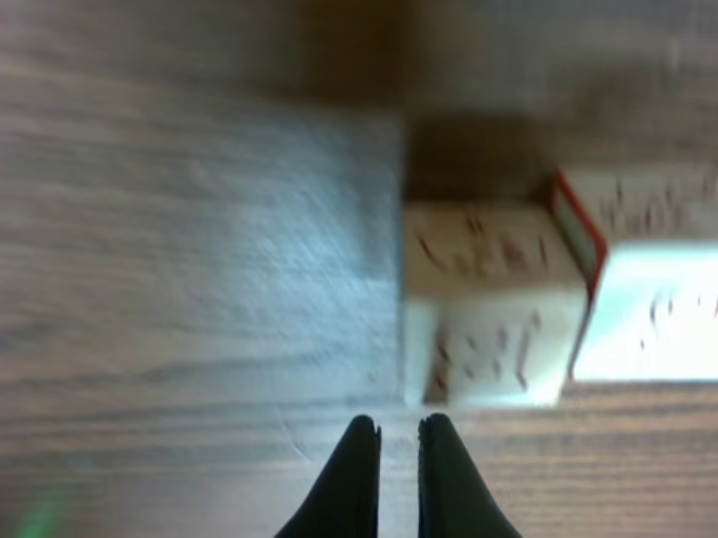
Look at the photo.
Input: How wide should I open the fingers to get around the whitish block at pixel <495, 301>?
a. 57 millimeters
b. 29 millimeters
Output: b
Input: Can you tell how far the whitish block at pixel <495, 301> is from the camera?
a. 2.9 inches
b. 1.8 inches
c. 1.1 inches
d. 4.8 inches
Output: a
